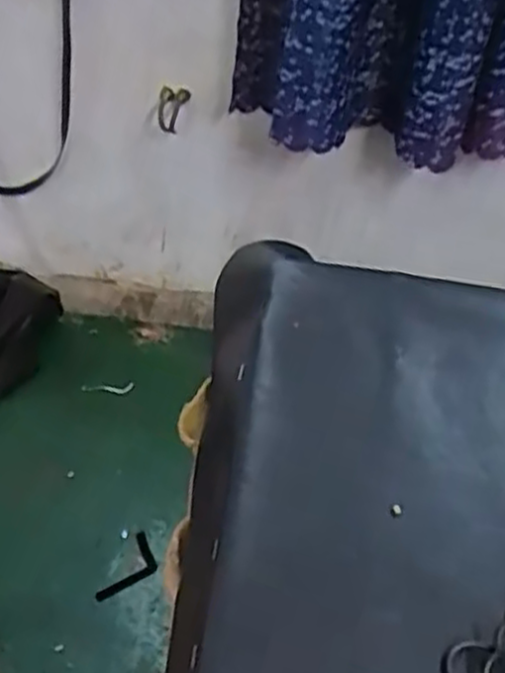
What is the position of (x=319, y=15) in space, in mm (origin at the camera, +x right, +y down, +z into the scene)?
(88, -423, 1066)

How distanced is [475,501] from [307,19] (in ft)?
2.92

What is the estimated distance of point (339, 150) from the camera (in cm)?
123.1

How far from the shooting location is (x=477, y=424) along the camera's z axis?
0.38 meters

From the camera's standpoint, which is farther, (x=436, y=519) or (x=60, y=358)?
(x=60, y=358)

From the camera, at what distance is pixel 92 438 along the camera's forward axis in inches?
51.69

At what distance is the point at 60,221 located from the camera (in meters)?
1.49

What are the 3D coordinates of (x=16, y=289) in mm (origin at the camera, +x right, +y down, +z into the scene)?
(-444, -87, 1464)

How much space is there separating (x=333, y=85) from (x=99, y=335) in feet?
2.18

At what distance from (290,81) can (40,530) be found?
77.2 cm

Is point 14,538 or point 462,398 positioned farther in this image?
point 14,538

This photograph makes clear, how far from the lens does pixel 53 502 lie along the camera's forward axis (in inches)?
47.93

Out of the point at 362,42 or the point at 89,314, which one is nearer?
the point at 362,42

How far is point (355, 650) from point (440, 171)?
3.184 ft

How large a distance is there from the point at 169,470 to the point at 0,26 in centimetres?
74.0

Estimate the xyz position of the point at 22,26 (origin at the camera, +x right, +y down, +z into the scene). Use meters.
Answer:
(-0.352, -0.471, 1.224)

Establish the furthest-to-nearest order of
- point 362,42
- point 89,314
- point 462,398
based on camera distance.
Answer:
1. point 89,314
2. point 362,42
3. point 462,398

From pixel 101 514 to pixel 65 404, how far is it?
257mm

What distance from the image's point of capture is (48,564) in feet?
3.75

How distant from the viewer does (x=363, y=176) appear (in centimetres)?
126.8

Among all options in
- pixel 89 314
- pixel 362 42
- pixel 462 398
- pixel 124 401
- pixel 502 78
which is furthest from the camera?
pixel 89 314

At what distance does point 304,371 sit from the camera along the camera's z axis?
0.40 m

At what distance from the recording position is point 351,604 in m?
0.31
